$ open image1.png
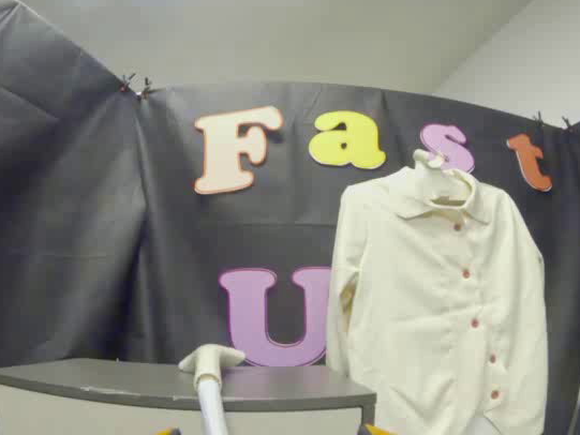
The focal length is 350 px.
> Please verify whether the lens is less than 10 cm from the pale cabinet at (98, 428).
no
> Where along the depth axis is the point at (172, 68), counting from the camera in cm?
approximately 215.4 cm
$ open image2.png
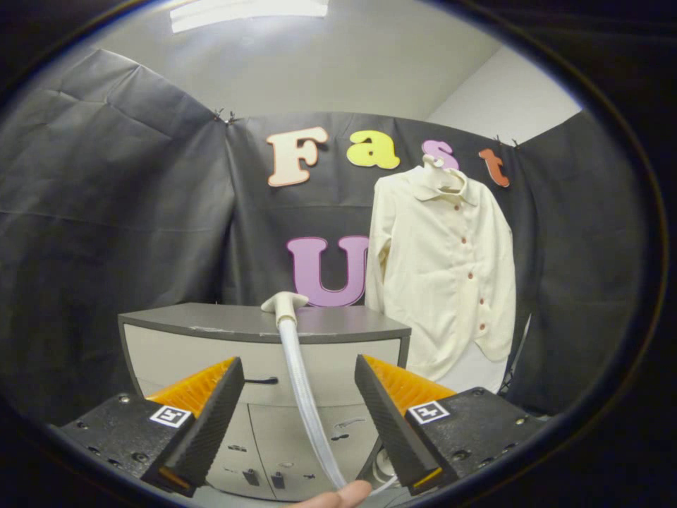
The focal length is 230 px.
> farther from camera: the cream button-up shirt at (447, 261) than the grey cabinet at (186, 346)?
yes
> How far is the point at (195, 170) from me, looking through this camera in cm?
approximately 64.9 cm
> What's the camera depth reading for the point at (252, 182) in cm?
approximately 82.0 cm
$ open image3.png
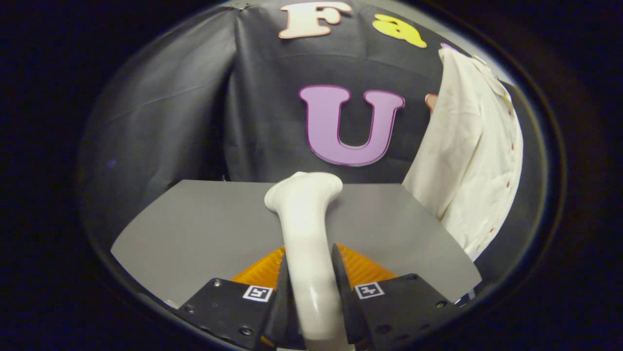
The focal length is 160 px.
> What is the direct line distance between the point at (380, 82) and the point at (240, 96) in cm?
approximately 41.8 cm
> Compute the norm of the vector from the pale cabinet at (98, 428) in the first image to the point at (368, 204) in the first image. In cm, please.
approximately 57.9 cm
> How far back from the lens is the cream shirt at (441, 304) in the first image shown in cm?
approximately 51.9 cm
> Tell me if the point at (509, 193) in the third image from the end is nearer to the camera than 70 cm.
no
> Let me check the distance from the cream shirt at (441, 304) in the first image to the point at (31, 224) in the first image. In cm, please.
approximately 79.8 cm
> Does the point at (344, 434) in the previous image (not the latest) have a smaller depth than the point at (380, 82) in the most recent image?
yes
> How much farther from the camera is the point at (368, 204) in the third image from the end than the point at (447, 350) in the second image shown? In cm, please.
19.3 cm
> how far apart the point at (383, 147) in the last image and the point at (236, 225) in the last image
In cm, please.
approximately 48.8 cm
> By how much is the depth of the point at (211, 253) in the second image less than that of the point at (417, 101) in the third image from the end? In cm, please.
56.9 cm
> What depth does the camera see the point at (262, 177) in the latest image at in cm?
approximately 49.2 cm
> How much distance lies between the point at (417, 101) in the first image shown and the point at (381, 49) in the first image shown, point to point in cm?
approximately 138.7 cm
